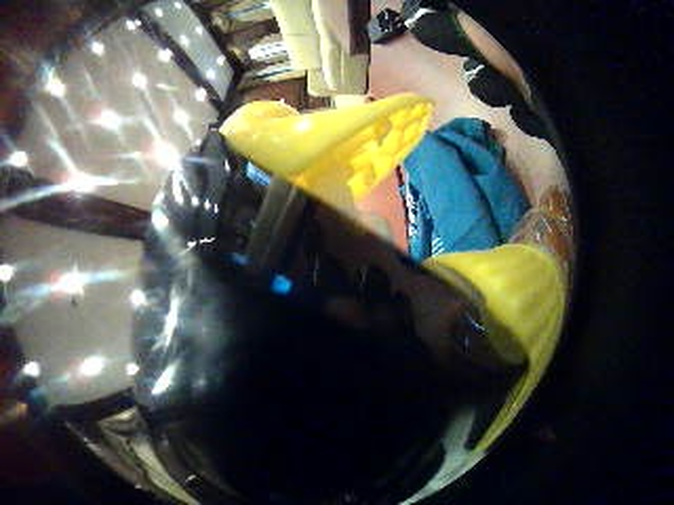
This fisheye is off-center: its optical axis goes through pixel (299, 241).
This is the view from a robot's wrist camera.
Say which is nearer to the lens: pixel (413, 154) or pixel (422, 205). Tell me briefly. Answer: Pixel (413, 154), by the look of it.
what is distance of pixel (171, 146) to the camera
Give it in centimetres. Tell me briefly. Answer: Pixel (171, 146) sits about 278 cm away.
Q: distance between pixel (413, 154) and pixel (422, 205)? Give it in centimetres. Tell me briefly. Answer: Close to 9 cm.
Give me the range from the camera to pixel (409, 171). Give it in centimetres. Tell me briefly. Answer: 22 cm or so.
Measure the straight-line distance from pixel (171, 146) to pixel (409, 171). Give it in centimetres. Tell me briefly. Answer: It's about 455 cm.
